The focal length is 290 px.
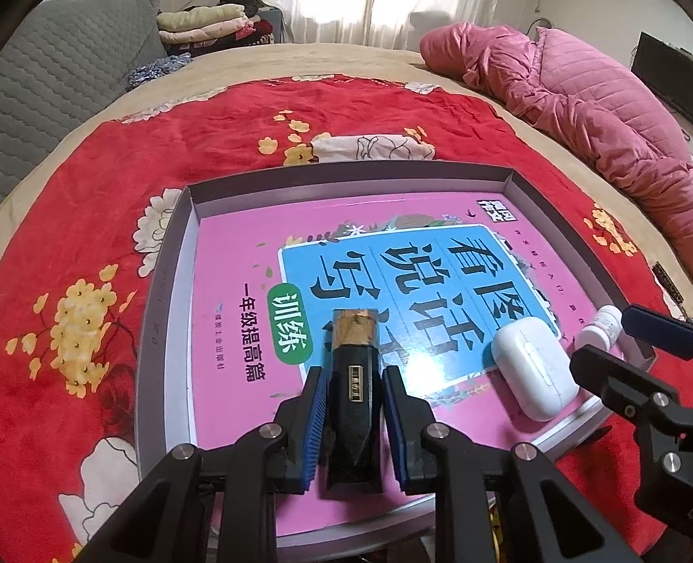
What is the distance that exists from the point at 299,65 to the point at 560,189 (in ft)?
2.455

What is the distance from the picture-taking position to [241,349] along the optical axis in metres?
0.140

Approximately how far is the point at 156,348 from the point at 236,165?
0.652 ft

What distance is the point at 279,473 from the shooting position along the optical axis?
6.4cm

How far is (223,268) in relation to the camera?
0.568 feet

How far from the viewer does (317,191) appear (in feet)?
0.726

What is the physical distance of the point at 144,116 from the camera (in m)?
0.371

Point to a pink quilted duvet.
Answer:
[597, 125]

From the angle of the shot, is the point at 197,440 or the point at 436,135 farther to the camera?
the point at 436,135

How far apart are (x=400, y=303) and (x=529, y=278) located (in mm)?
111

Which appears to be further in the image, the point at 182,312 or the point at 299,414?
the point at 182,312

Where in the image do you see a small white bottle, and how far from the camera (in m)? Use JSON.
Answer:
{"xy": [599, 327], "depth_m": 0.131}

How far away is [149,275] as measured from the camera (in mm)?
167

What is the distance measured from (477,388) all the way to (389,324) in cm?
5.9

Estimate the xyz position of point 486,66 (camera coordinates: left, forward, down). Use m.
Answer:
(-0.395, 0.603, -0.640)

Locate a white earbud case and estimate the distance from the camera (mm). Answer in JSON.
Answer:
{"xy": [533, 369], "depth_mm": 118}

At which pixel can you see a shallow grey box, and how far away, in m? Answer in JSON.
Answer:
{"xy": [168, 272], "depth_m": 0.146}

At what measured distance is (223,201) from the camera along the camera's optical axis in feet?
0.668

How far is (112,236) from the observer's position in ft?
0.598

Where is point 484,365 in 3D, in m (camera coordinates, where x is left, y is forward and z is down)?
(-0.075, 0.142, 0.045)

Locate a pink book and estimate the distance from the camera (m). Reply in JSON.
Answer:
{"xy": [246, 253], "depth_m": 0.183}
